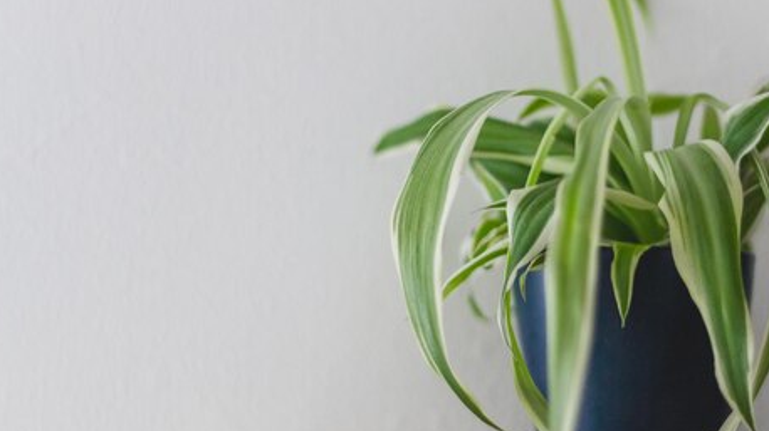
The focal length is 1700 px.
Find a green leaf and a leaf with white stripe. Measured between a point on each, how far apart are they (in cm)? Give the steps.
Green leaf: pixel (768, 342), depth ≈ 84.2 cm
Leaf with white stripe: pixel (712, 255), depth ≈ 79.7 cm
Difference in the image plane ≈ 5.6 cm
Depth difference = 84.2 - 79.7 = 4.5 cm
Distance = sqrt(difference in the image plane^2 + depth difference^2) = sqrt(5.6^2 + 4.5^2) = 7.2 cm
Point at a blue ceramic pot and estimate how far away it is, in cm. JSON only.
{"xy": [642, 379], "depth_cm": 86.9}
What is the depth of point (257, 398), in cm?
99.0
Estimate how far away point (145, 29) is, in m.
1.019
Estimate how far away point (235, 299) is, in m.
0.999
